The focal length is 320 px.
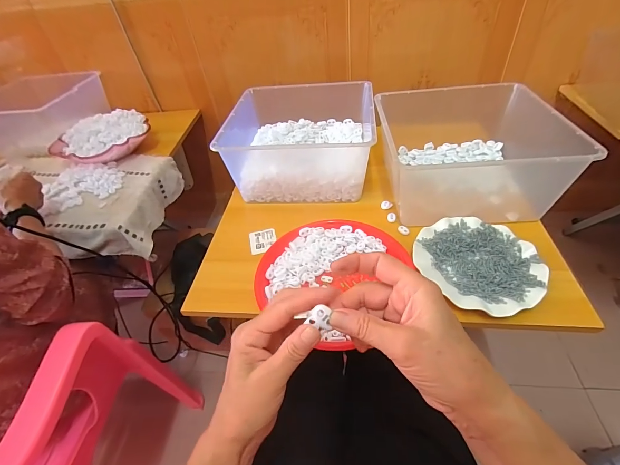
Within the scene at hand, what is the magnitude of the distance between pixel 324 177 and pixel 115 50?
37.39 inches

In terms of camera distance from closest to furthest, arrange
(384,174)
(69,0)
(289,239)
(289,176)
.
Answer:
(289,239) < (289,176) < (384,174) < (69,0)

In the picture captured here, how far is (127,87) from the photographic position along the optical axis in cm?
113.5

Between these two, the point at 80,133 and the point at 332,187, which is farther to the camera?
the point at 80,133

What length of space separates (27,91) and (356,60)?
0.985m

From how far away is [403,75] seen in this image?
0.916 meters

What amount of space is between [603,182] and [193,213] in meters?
1.367

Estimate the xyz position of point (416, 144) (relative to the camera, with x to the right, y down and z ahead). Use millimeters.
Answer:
(275, -227, 819)

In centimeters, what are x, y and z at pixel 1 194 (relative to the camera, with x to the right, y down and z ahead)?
(-55.3, -6.8, 57.0)

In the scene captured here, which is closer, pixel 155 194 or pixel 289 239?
pixel 289 239

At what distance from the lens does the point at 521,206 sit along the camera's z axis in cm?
56.5

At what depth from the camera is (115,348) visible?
55.5 centimetres

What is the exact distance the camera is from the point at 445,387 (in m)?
0.202

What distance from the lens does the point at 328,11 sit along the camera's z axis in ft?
2.685

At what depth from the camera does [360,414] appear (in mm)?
446

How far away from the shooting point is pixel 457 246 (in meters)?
0.517

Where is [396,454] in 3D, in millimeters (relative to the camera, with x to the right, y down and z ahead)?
(114, 292, 419)

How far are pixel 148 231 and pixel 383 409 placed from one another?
59.4 centimetres

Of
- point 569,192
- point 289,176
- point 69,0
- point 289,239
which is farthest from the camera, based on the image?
point 569,192

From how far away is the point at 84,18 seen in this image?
0.959m

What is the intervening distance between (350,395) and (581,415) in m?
0.666

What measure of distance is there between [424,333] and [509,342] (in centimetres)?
82.4

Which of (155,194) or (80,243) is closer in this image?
(80,243)
